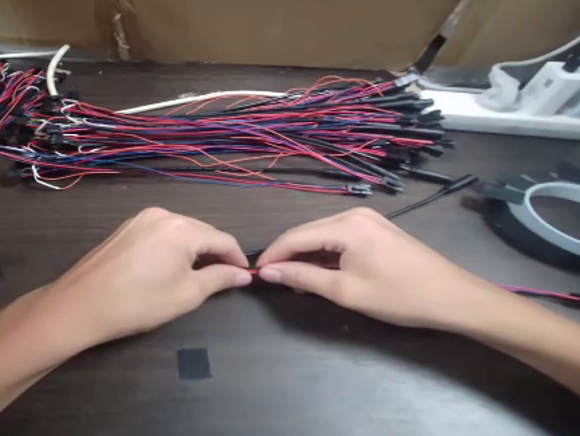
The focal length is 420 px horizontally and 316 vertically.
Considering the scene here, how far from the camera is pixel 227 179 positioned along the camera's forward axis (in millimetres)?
358

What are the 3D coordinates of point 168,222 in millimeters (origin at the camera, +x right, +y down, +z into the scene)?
(-64, 4, 218)

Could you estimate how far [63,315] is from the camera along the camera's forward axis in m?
0.192

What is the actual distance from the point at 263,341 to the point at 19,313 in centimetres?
14.3

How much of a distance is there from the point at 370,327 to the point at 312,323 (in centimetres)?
3.5

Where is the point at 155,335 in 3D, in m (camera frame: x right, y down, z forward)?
(-0.083, 0.094, 0.264)

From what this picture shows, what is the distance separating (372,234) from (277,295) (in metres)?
0.092

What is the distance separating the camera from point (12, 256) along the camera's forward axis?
27.9 cm

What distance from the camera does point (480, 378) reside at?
29.4 cm

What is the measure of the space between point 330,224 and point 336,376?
11.2 cm

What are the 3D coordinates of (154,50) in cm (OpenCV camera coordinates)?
(-16.2, -27.3, 46.2)

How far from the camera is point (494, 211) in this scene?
392 millimetres

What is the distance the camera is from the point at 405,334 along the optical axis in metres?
0.301

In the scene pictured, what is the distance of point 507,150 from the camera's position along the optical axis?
0.453 m

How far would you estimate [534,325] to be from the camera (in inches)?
9.90

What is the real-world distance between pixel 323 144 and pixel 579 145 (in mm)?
264

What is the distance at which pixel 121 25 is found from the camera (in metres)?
0.408
